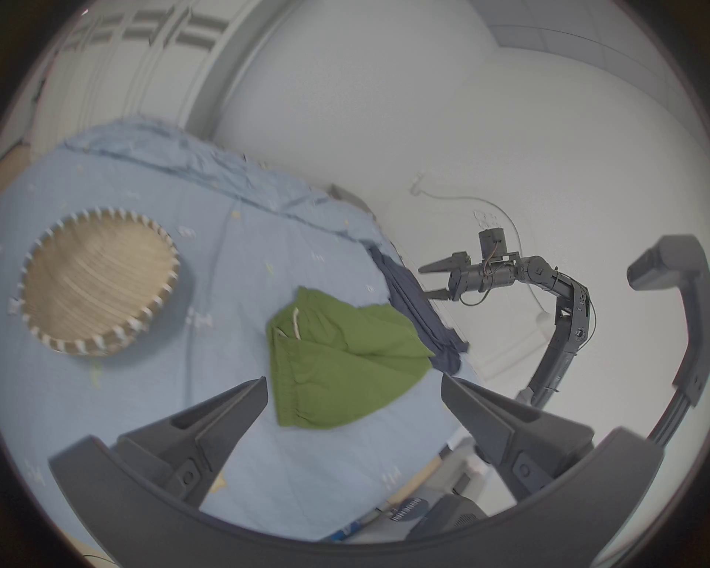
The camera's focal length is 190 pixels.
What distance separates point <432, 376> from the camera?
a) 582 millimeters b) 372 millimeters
a
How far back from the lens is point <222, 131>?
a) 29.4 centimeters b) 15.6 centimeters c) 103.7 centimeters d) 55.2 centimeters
c
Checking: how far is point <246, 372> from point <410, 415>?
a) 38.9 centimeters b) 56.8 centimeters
a
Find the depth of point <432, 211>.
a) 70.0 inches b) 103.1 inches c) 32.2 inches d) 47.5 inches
d
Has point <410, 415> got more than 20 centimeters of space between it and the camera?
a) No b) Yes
b
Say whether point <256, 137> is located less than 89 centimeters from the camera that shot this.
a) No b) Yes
a
